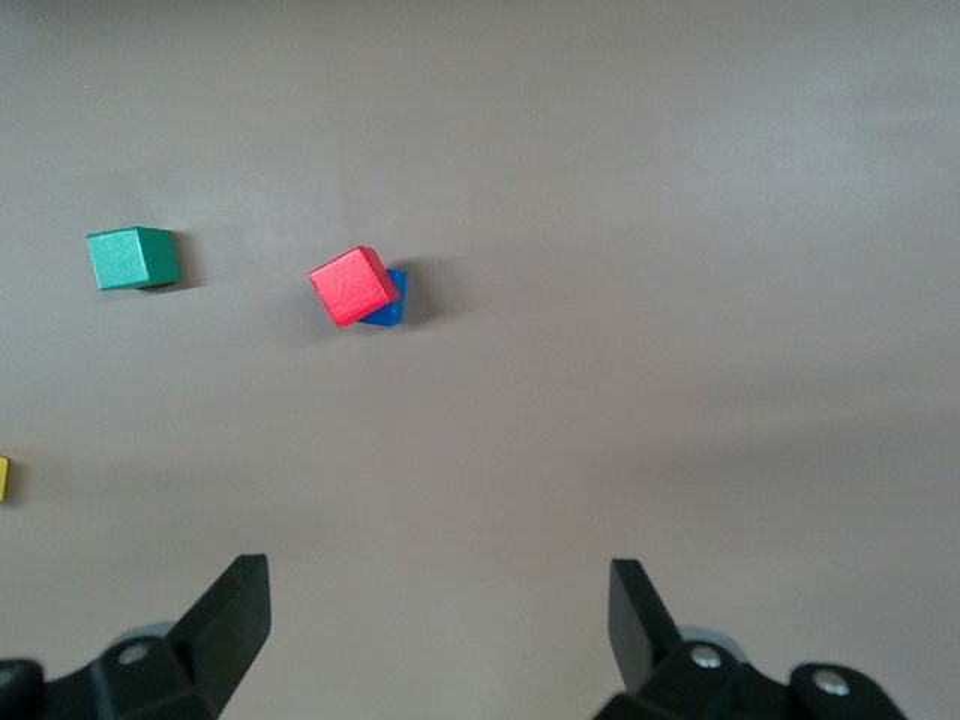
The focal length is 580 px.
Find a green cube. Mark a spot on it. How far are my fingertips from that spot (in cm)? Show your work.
Where the fingertips would meet: at (445, 573), depth ≈ 16.4 cm
Green cube: at (131, 255), depth ≈ 51.0 cm
Forward = object depth - fingertip depth = 51.0 - 16.4 = 34.6 cm
Right of the fingertips ≈ -30.2 cm
Down from the fingertips ≈ -15.4 cm
Total distance = √(forward² + right² + down²) = √(34.6² + (-30.2)² + (-15.4)²) = 48.4 cm
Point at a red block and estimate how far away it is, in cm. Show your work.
Pixel: (354, 285)
Opposite edges: (323, 302), (384, 269)
Apparent size = √((384 - 323)² + (302 - 269)²) = 69 px
True size ≈ 5.4 cm
Depth = focal length × true size / apparent size = 580 × 5.4 / 69 = 45.4 cm
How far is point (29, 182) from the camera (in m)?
0.551
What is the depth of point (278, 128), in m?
0.534
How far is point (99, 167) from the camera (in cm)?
54.6
